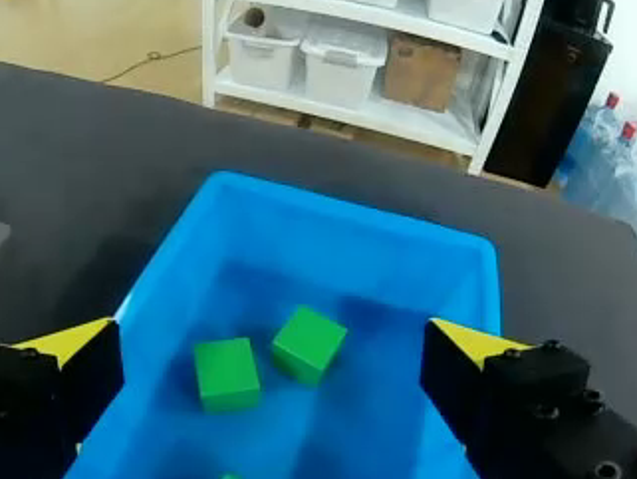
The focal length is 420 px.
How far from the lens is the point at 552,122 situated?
4.467 feet

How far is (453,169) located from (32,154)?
40.8cm

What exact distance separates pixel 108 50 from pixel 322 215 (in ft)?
7.327

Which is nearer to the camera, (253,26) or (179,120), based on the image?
(179,120)

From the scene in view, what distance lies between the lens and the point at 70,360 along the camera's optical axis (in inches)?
3.32

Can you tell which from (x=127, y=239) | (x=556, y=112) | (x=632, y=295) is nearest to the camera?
(x=127, y=239)

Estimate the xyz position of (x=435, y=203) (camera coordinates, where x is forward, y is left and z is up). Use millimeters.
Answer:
(357, -102, 29)

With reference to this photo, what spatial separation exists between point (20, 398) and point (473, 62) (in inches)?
66.77

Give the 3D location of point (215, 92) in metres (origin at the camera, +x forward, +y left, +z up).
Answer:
(1.552, 0.407, 0.577)

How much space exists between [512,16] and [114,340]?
1531 millimetres

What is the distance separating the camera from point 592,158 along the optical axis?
4.154 feet

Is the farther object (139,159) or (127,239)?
(139,159)

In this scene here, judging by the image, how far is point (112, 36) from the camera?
6.620ft

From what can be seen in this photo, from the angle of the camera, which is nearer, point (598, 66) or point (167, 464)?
point (167, 464)

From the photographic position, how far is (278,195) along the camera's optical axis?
0.233 meters

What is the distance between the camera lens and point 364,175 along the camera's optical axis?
36.8 centimetres

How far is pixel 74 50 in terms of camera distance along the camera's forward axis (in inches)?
73.63

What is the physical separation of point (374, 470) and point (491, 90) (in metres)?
1.537

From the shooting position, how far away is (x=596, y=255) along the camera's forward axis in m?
0.340

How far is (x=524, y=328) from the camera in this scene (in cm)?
27.9

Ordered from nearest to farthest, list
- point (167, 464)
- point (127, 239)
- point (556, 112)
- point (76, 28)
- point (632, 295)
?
point (167, 464) < point (127, 239) < point (632, 295) < point (556, 112) < point (76, 28)

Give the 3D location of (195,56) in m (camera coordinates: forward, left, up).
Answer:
(1.929, 0.625, 0.923)

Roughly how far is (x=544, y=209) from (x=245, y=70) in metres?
1.352
